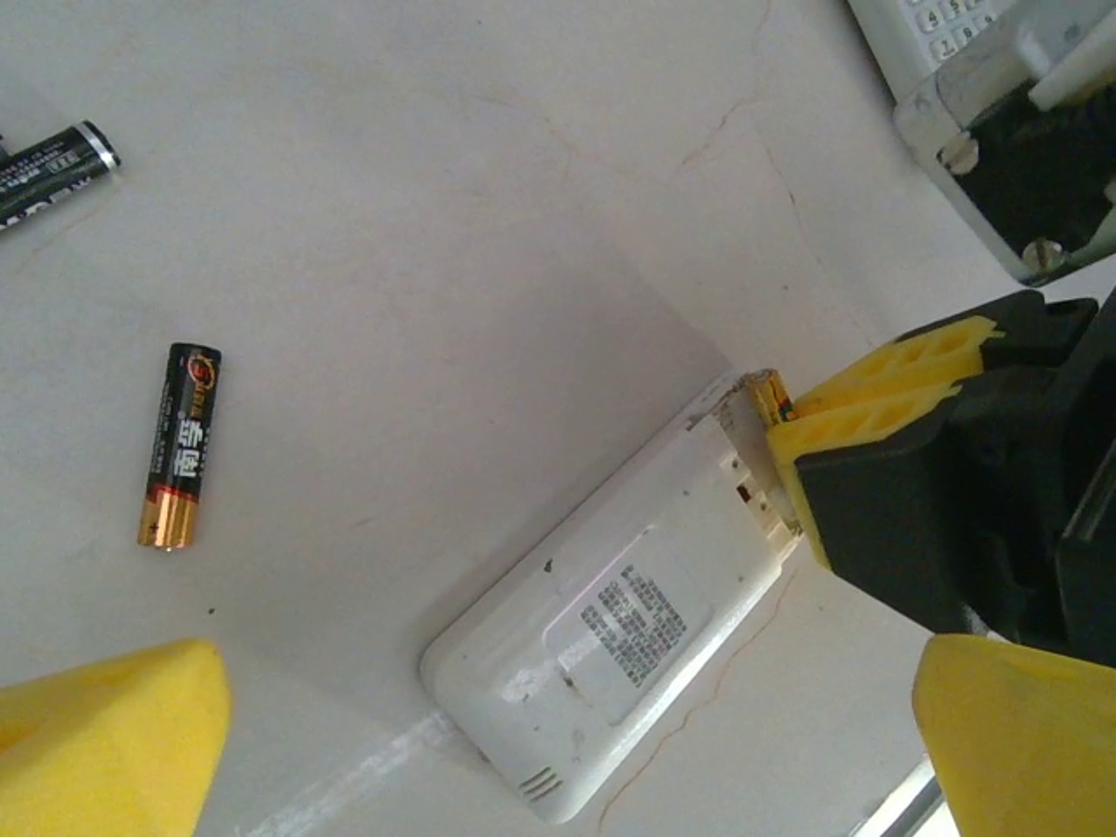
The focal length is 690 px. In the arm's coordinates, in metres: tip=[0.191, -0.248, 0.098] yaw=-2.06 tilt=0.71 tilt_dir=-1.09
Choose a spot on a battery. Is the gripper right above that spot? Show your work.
Battery: at (168, 522)
Where the gripper would land: (422, 596)
Error right in the picture ≈ -0.055 m
Error up in the picture ≈ 0.020 m
Picture right, in the arm's axes = (cos(yaw), sin(yaw)) = (cos(-2.06), sin(-2.06)) = (-0.470, -0.883)
Picture up, in the arm's axes = (-sin(yaw), cos(yaw)) = (0.883, -0.470)
Move = error right × picture right + error up × picture up = -0.055 × (-0.470, -0.883) + 0.020 × (0.883, -0.470) = (0.044, 0.039) m
New position = tip + move = (0.191, -0.248) + (0.044, 0.039) = (0.235, -0.209) m
Distance to move = √(0.044² + 0.039²) = 0.059 m
Lined up (within 0.02 m)? 0.059 ≥ 0.02, so no
